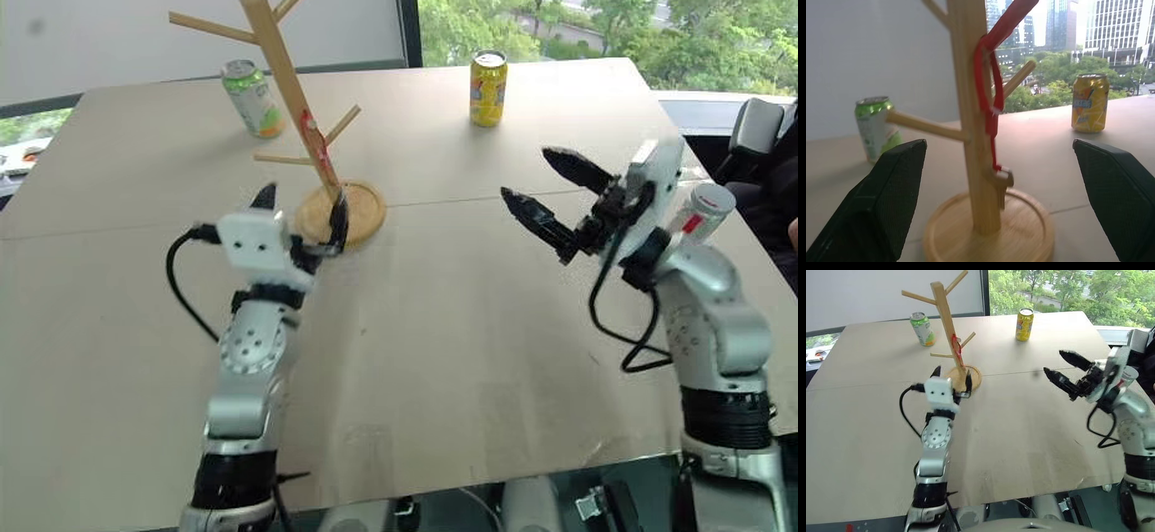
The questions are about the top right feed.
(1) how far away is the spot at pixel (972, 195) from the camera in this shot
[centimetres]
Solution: 21 cm
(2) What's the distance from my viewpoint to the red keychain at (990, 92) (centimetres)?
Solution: 17 cm
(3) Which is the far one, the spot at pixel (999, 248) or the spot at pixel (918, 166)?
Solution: the spot at pixel (999, 248)
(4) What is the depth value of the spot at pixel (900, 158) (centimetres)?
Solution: 7 cm
